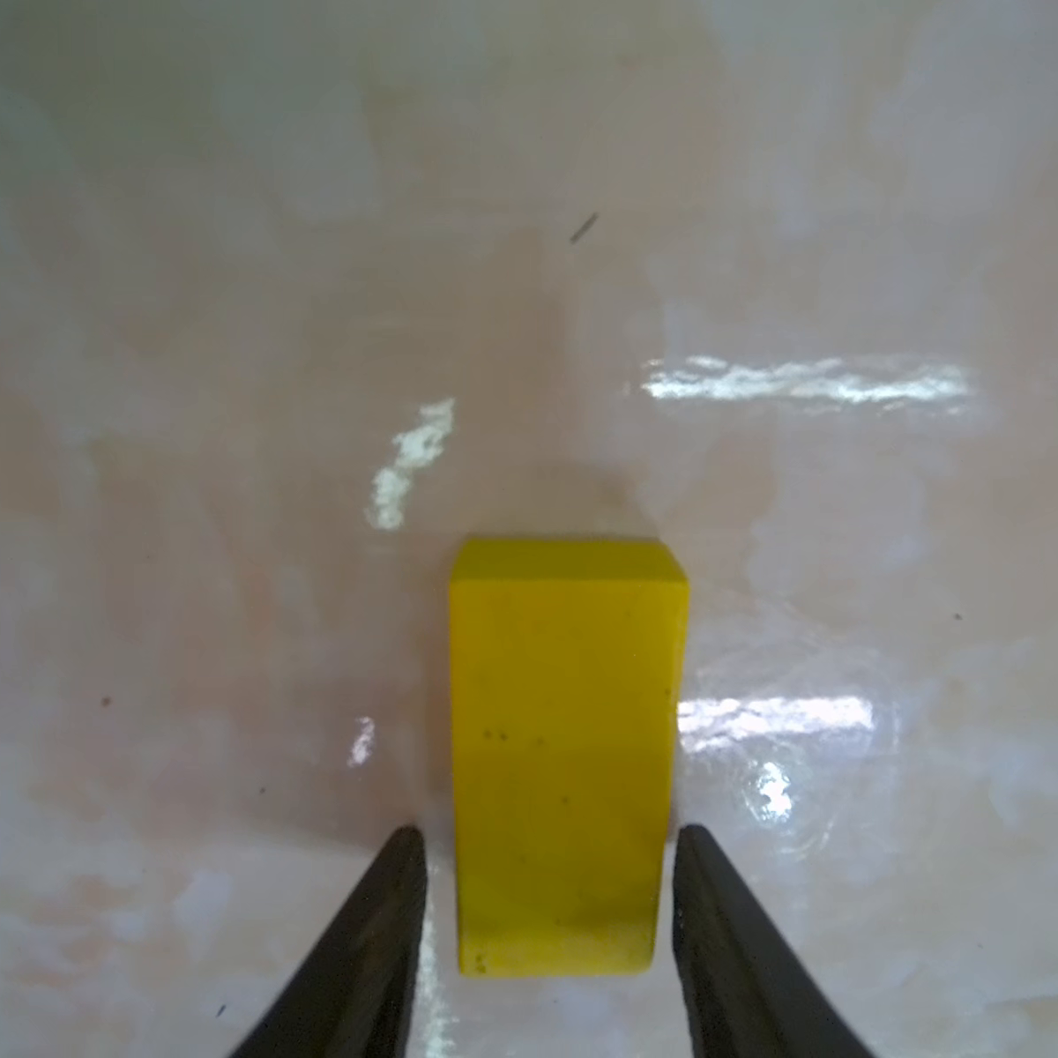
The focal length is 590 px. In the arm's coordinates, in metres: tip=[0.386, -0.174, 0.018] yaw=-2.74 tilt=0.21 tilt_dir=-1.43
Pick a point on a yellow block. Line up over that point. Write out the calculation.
Yellow block: pixel (567, 762)
Going straight down, the gripper lands at: (556, 854)
Offset right in the picture ≈ 0.002 m
Offset up in the picture ≈ 0.024 m
Picture right, in the arm's axes = (cos(yaw), sin(yaw)) = (cos(-2.74), sin(-2.74)) = (-0.920, -0.391)
Picture up, in the arm's axes = (-sin(yaw), cos(yaw)) = (0.391, -0.920)
Move = offset right × picture right + offset up × picture up = 0.002 × (-0.920, -0.391) + 0.024 × (0.391, -0.920) = (0.008, -0.023) m
Goal = tip + move = (0.386, -0.174) + (0.008, -0.023) = (0.394, -0.197) m
Distance to move = √(0.008² + (-0.023)²) = 0.024 m
Lined up before the move (within 0.02 m)? 0.024 ≥ 0.02, so no
